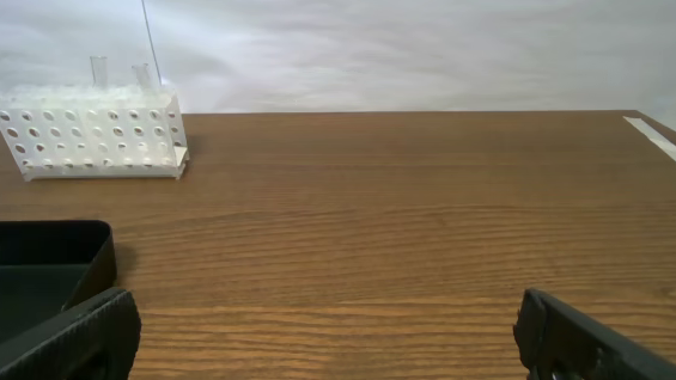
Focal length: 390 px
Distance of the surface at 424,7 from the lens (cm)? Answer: 55.1 centimeters
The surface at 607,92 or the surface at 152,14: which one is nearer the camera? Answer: the surface at 152,14
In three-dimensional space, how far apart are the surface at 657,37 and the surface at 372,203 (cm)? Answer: 55.0 centimeters
